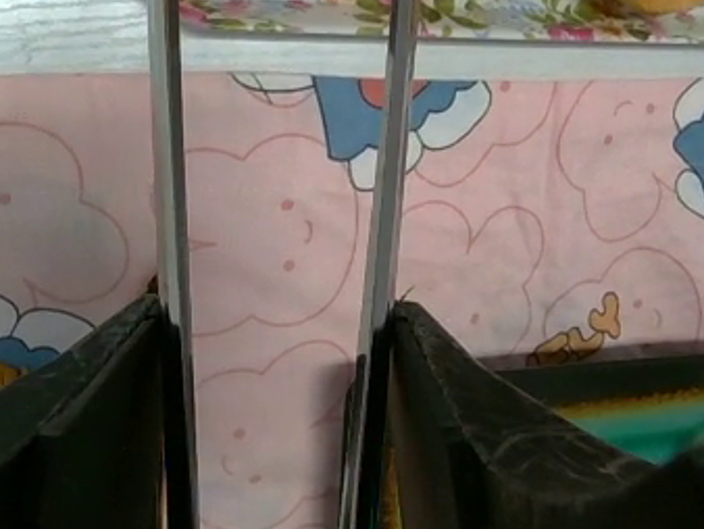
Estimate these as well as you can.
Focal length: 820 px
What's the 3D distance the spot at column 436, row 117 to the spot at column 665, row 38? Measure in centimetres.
8.8 cm
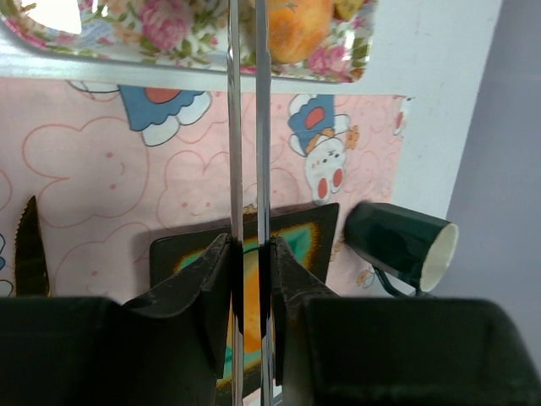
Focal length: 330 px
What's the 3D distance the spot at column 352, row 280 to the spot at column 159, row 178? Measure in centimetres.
34.8 cm
